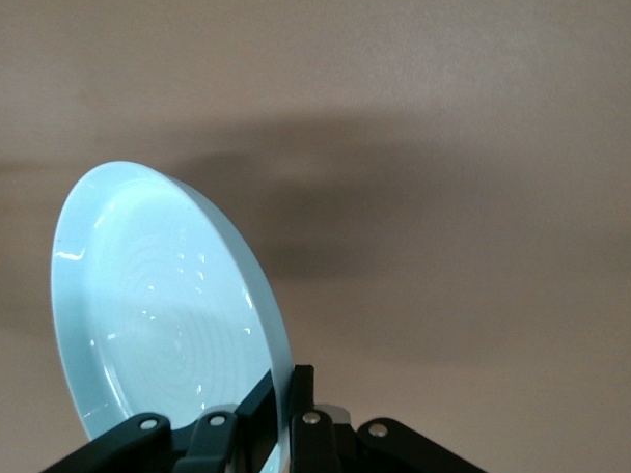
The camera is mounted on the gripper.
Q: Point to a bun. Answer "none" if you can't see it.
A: none
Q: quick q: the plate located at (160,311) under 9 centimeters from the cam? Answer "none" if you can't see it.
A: No.
